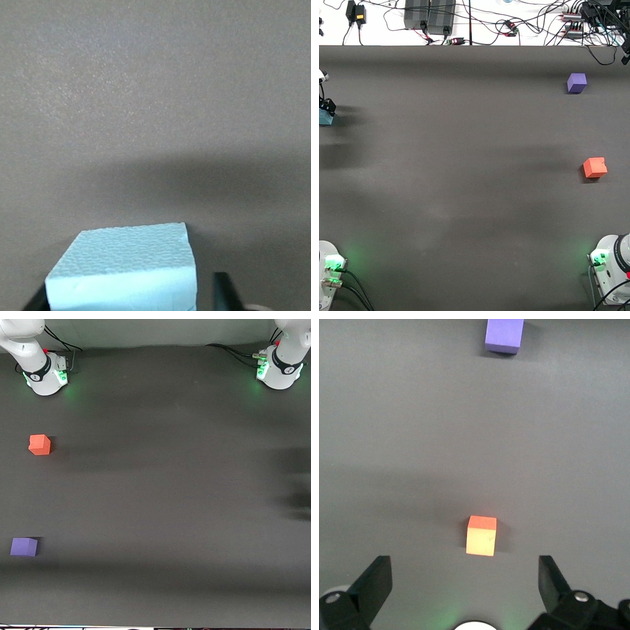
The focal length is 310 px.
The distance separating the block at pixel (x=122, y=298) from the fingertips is 5cm.
